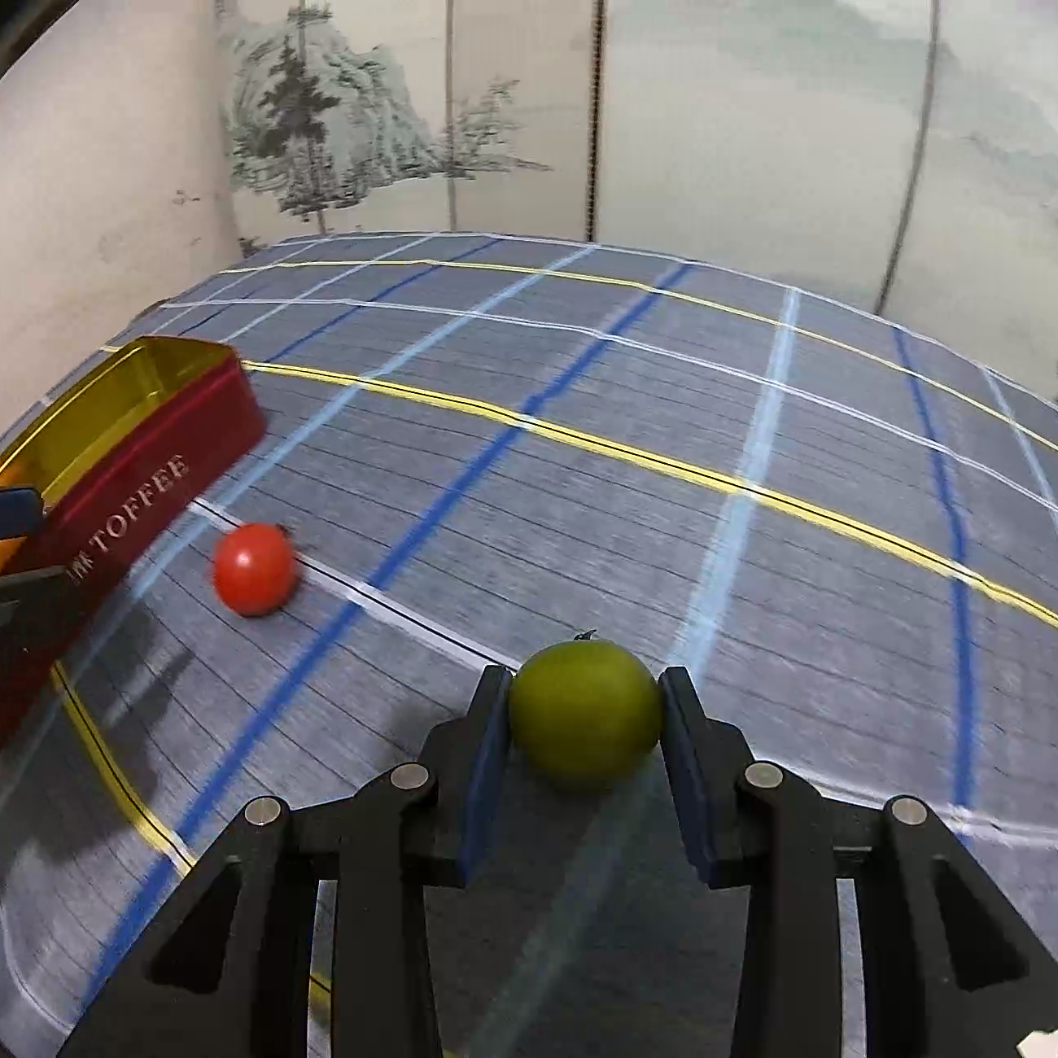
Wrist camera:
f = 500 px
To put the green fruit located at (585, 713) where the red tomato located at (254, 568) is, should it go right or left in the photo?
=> left
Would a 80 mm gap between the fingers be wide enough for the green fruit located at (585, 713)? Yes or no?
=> yes
